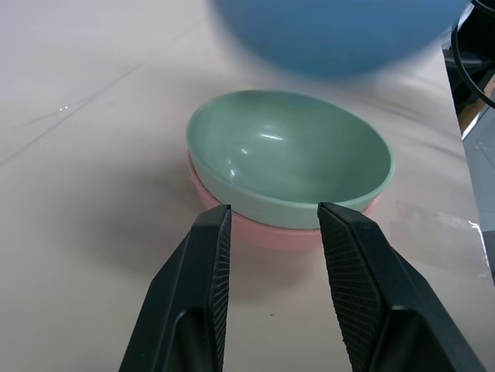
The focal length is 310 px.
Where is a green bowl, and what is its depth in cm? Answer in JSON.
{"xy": [286, 155], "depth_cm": 25.7}
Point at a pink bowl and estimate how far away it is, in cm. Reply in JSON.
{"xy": [263, 233], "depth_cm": 17.1}
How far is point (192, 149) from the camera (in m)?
0.188
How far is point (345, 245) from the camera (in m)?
0.075
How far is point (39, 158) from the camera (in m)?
0.265
